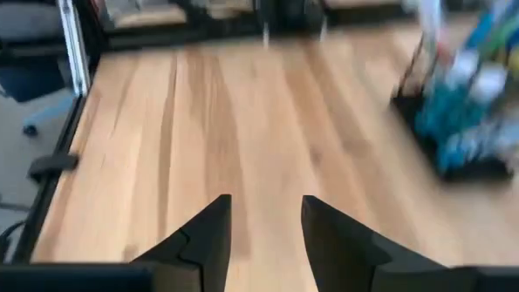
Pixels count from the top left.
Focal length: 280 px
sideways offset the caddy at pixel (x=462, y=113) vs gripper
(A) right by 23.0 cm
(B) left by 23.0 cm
(A) right by 23.0 cm
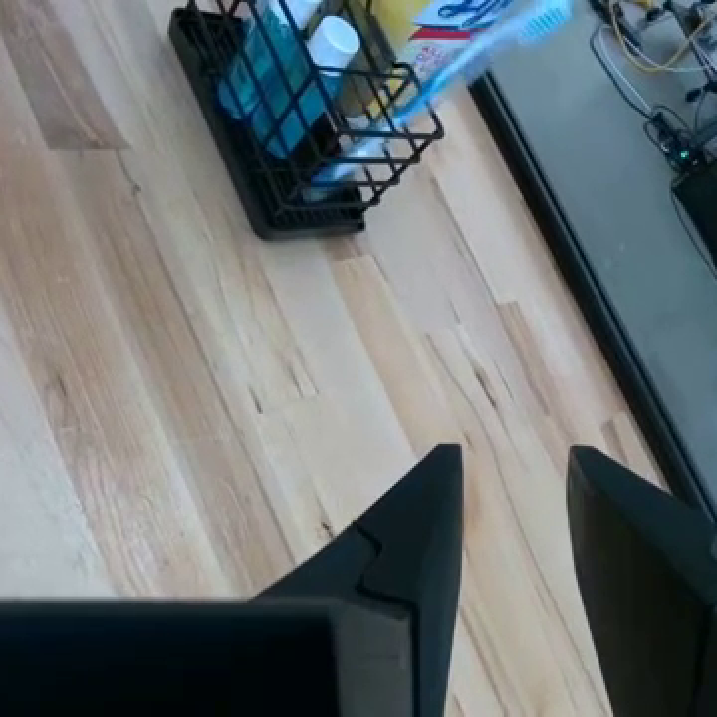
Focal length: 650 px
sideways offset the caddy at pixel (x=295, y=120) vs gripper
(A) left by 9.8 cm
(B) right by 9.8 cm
(A) left by 9.8 cm
